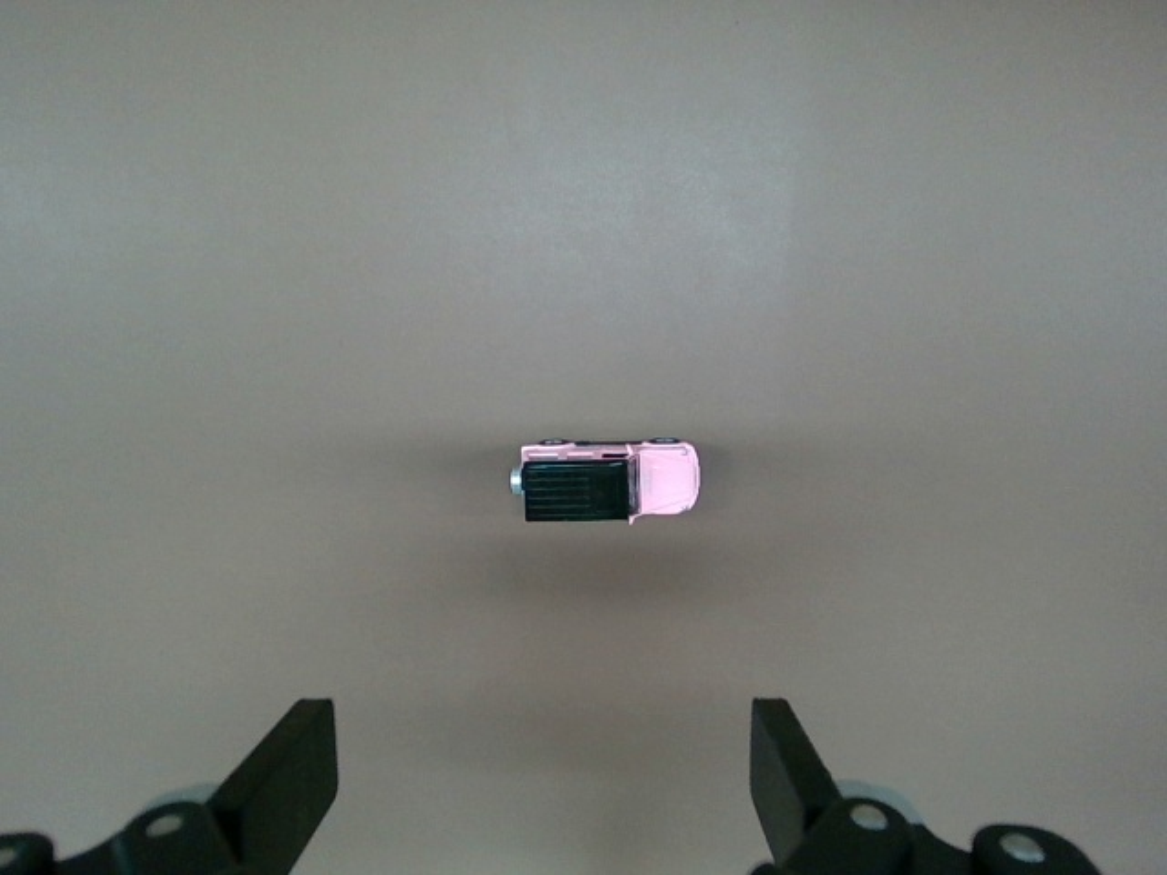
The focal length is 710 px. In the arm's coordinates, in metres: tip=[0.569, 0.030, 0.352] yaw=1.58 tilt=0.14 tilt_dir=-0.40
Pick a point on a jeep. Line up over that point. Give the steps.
Jeep: pixel (604, 483)
Going straight down, the gripper lands at: (602, 425)
Gap right in the picture ≈ 0.003 m
Gap up in the picture ≈ -0.029 m
Picture right, in the arm's axes = (cos(yaw), sin(yaw)) = (cos(1.58), sin(1.58)) = (-0.009, 1.000)
Picture up, in the arm's axes = (-sin(yaw), cos(yaw)) = (-1.000, -0.009)
Move = gap right × picture right + gap up × picture up = 0.003 × (-0.009, 1.000) + (-0.029) × (-1.000, -0.009) = (0.029, 0.003) m
New position = tip + move = (0.569, 0.030) + (0.029, 0.003) = (0.598, 0.033) m
Distance to move = √(0.029² + 0.003²) = 0.029 m
Lined up before moving (within 0.02 m)? 0.029 ≥ 0.02, so no
